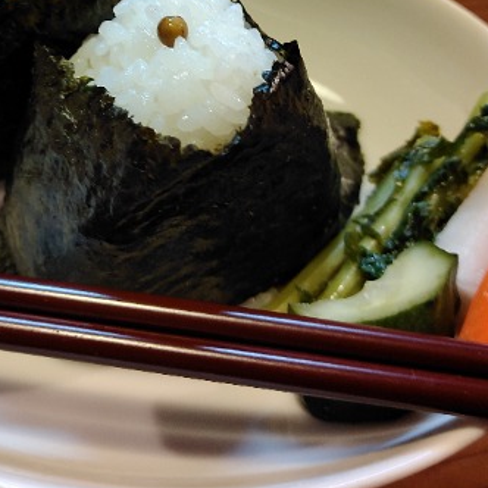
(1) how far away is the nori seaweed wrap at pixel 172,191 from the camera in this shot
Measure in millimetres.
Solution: 227
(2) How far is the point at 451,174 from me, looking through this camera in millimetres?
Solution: 255
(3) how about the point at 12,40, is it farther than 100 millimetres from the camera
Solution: yes
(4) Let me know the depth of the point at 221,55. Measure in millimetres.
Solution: 229
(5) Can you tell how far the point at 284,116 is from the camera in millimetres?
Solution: 233
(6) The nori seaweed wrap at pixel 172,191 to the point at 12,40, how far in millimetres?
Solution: 49
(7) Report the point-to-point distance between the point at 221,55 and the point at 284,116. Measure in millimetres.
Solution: 17
